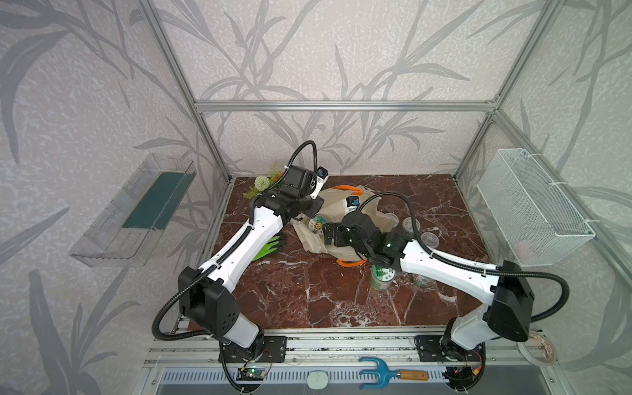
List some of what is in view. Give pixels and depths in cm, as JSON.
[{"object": "white wire mesh basket", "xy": [549, 231], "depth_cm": 61.5}, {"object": "white oval button", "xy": [316, 380], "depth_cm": 68.1}, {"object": "right base wiring bundle", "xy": [467, 373], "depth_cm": 71.5}, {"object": "green circuit board", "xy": [244, 374], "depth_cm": 72.7}]
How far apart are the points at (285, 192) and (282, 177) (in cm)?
4.0
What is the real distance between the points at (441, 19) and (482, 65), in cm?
23.7
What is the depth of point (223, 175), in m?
1.223
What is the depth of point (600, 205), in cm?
61.6
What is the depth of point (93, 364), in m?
0.581
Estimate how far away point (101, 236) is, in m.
0.602
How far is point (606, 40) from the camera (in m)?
0.602
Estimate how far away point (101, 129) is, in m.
0.602
